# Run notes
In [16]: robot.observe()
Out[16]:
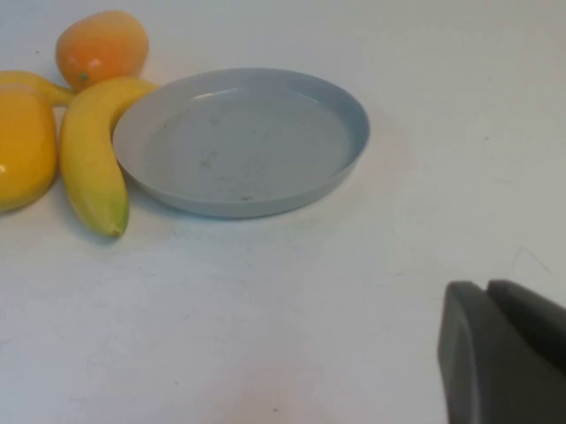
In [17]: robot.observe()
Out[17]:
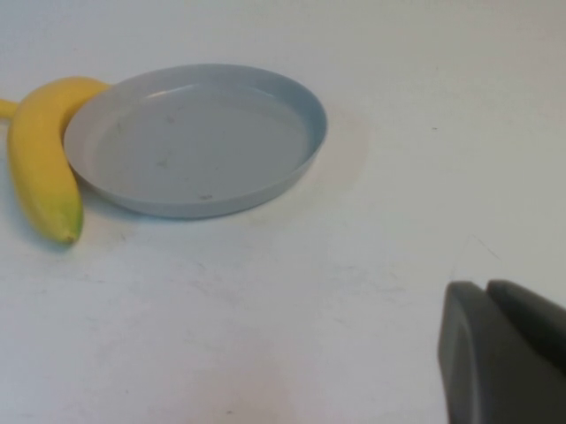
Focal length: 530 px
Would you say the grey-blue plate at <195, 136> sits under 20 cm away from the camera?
No.

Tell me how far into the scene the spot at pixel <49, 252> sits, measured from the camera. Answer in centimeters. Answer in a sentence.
It's roughly 29.3 cm from the lens.

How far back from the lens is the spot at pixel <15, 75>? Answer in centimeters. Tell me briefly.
About 44.3 cm from the camera.

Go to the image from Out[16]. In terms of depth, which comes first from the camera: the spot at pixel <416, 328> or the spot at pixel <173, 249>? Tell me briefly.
Going with the spot at pixel <416, 328>.

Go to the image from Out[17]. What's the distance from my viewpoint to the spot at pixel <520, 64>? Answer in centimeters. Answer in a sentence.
The camera is 46.5 cm from the spot at pixel <520, 64>.

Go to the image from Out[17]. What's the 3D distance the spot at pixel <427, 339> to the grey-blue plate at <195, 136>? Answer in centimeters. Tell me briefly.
About 20.7 cm, straight-line.

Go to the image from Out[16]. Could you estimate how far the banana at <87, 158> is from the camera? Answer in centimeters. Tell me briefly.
Close to 31.7 cm.

